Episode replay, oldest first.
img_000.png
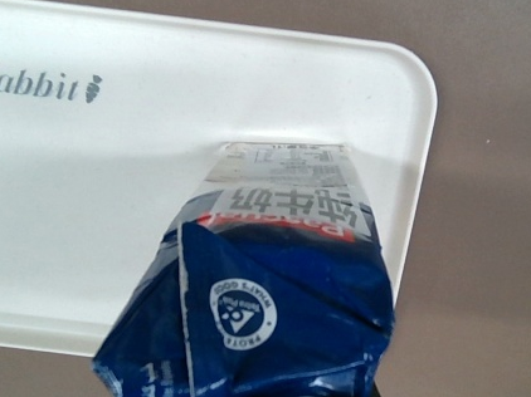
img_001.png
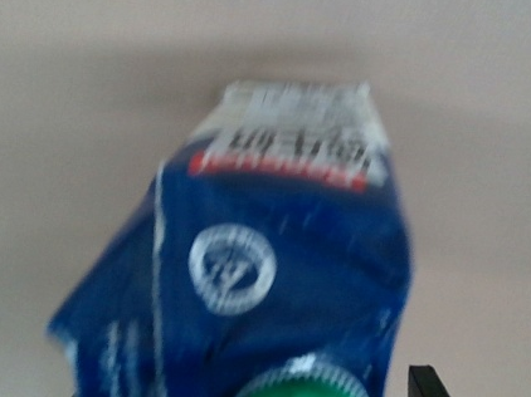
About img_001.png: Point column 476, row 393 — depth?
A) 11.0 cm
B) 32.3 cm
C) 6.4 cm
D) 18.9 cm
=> B
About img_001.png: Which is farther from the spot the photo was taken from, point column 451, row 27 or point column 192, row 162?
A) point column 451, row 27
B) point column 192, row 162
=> A
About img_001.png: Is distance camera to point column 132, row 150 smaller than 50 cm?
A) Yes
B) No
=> A
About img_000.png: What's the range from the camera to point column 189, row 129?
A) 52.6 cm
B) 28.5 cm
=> B
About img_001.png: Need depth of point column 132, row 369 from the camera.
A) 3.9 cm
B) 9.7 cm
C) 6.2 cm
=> B
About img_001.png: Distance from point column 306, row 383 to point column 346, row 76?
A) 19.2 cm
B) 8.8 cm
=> A
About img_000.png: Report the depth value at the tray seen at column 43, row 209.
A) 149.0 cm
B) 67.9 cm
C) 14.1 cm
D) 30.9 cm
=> D
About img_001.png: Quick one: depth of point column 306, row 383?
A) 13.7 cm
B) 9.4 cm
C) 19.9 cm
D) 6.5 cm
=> B
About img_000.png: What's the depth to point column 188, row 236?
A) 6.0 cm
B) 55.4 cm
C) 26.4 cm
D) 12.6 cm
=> D
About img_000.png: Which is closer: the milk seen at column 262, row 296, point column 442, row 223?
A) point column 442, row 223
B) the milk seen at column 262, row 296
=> B
